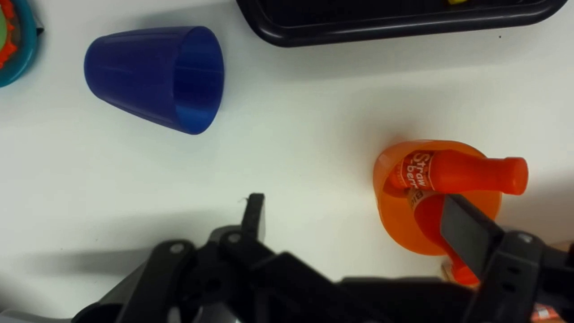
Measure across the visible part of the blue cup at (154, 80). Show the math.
Real size ≈ 6.5 cm
Endpoints: (153, 28), (155, 123)
Size in the image = sqrt((155 - 153)^2 + (123 - 28)^2) = 95 px
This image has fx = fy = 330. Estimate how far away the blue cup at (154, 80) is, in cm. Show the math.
Depth = focal length * real size / size in the image = 330 * 6.5 / 95 = 22.6 cm
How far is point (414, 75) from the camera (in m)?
0.270
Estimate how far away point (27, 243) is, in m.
0.319
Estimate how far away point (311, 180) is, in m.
0.294
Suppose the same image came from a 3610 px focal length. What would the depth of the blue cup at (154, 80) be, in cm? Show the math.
Depth = focal length * real size / size in the image = 3610 * 6.5 / 95 = 247.0 cm
